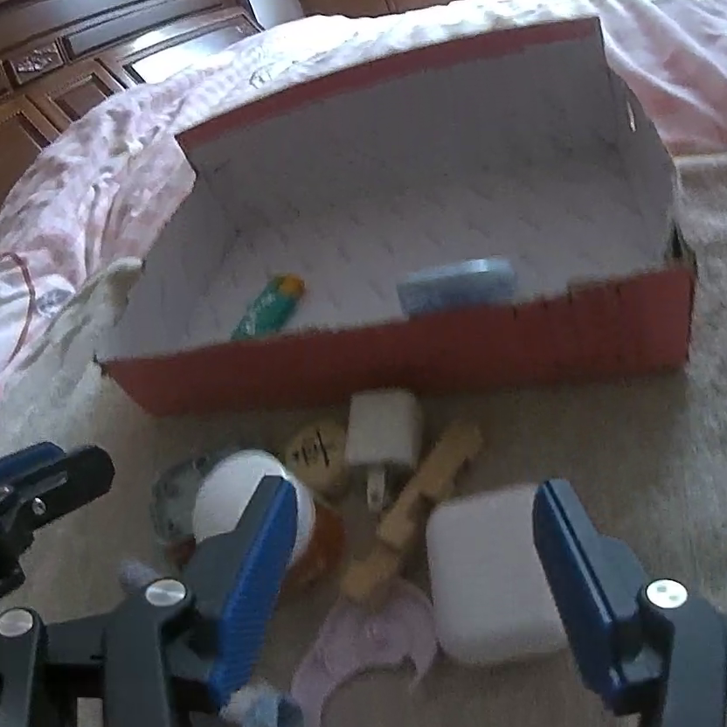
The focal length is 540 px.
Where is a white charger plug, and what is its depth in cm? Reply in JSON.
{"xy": [381, 440], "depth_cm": 18.8}
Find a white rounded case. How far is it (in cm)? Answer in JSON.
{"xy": [489, 571], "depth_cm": 14.8}
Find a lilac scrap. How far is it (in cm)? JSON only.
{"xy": [364, 654], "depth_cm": 15.8}
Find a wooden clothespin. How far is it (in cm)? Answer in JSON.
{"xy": [417, 514], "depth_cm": 17.6}
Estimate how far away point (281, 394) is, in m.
0.232
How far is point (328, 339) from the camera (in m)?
0.194
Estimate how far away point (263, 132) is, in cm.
30.9
